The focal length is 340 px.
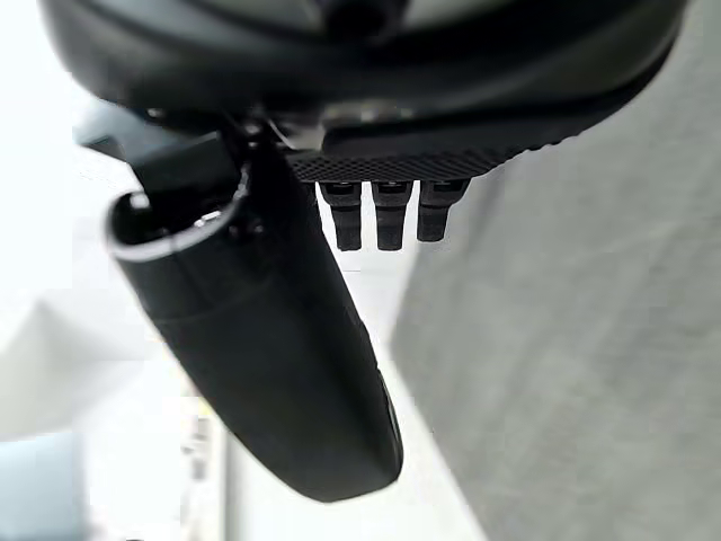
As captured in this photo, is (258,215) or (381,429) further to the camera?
(381,429)

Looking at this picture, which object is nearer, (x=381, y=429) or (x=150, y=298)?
(x=150, y=298)

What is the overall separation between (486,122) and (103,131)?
57 mm

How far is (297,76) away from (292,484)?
0.074 m

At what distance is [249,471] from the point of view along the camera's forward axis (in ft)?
3.145

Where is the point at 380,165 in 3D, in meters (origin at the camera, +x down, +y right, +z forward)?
(-0.025, 0.003, 0.076)

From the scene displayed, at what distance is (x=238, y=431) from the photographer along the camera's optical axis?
0.200ft

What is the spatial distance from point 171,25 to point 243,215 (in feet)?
0.073

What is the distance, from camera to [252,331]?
0.051m

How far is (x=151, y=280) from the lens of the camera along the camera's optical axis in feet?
0.149

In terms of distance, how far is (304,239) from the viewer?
0.175ft

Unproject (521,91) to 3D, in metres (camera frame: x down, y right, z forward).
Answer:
(-0.027, 0.022, 0.049)

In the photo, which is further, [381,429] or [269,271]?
[381,429]

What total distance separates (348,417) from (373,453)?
0.013 m

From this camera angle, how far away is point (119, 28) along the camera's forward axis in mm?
38

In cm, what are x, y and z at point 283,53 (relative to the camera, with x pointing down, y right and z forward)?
(-2.7, -1.0, 4.0)

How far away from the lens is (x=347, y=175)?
0.272ft

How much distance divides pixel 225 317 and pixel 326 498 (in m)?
0.051

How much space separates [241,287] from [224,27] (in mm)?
31

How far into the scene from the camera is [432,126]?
2.11 inches

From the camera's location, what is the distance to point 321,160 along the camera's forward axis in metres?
0.074
